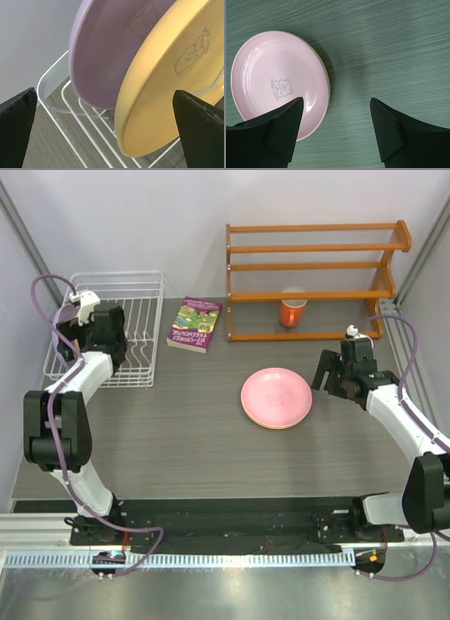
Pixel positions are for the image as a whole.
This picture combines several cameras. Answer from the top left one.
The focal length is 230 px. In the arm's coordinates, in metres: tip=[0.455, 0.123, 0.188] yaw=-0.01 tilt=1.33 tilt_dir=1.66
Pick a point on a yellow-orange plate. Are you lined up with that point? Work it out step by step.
Yellow-orange plate: at (200, 43)
Where the gripper would land if it went straight down: (154, 134)
Error right in the image ~ 0.064 m
Error up in the image ~ 0.054 m
Image right, in the arm's axes = (cos(yaw), sin(yaw)) = (cos(-0.01), sin(-0.01)) = (1.000, -0.010)
Image up, in the arm's axes = (-sin(yaw), cos(yaw)) = (0.010, 1.000)
Move = error right * image right + error up * image up = 0.064 * (1.000, -0.010) + 0.054 * (0.010, 1.000) = (0.065, 0.053) m
Goal = tip + move = (0.455, 0.123) + (0.065, 0.053) = (0.520, 0.176) m
Length of the move = sqrt(0.065**2 + 0.053**2) = 0.084 m
Lined up (within 0.02 m)? 0.084 >= 0.02, so no
